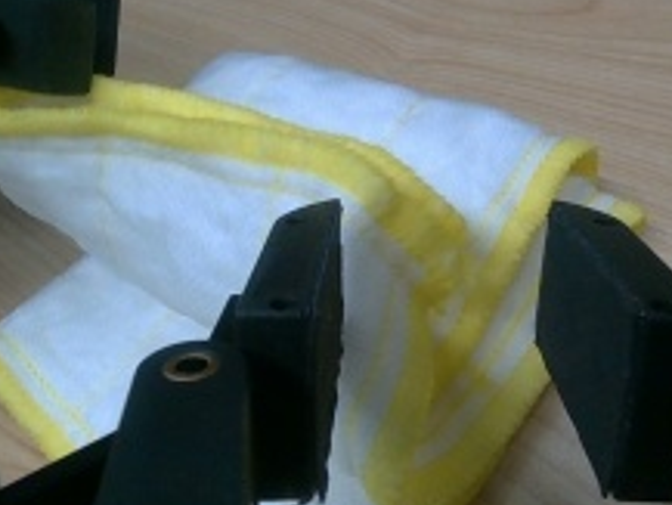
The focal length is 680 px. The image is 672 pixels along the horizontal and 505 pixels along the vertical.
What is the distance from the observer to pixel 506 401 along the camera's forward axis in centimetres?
13.9

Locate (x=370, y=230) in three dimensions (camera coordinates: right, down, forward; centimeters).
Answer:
(0.6, -0.4, 11.7)

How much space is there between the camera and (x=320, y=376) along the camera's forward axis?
0.08m

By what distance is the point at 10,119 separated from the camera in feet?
0.58

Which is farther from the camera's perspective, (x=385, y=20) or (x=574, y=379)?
(x=385, y=20)

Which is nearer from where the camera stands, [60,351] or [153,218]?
[153,218]

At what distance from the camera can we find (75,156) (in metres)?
0.17

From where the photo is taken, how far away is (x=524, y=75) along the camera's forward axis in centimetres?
20.8

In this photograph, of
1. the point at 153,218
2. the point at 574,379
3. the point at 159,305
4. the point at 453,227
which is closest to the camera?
the point at 574,379

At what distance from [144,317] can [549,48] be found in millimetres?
149

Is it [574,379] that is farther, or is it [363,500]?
[363,500]

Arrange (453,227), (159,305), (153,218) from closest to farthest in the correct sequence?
(453,227) → (153,218) → (159,305)

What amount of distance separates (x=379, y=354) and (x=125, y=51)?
0.25m

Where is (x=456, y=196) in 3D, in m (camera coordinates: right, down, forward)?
(0.028, -0.013, 0.152)

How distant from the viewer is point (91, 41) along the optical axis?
16.3 centimetres

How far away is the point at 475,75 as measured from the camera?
216 mm

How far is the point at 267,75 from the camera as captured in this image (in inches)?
7.97

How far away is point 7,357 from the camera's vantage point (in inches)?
7.50

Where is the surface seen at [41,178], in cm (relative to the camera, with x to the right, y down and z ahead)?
(-7.5, -1.9, 17.7)

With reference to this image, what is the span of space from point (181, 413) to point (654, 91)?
0.566ft

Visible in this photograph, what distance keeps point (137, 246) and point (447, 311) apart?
8.0cm

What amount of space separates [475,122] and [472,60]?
0.230ft

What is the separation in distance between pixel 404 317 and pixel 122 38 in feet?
0.84
